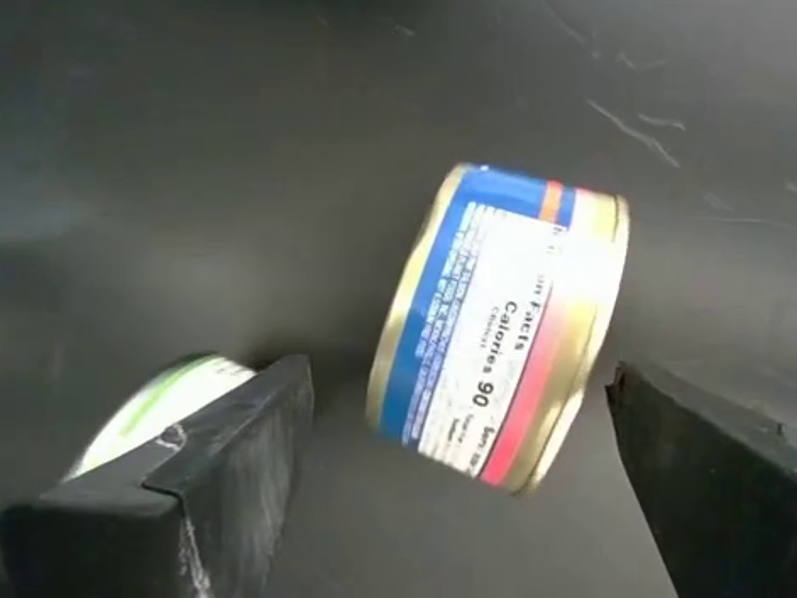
Prompt: What left-right shift would put the TCP in line with the blue-and-red labelled tin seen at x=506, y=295 in millimeters?
Response: right 8

Prompt: which way in the cam pic up or down so the jaws face the blue-and-red labelled tin
Response: up

Prompt: What's the distance to the blue-and-red labelled tin from the camera position in millimeters?
Response: 117

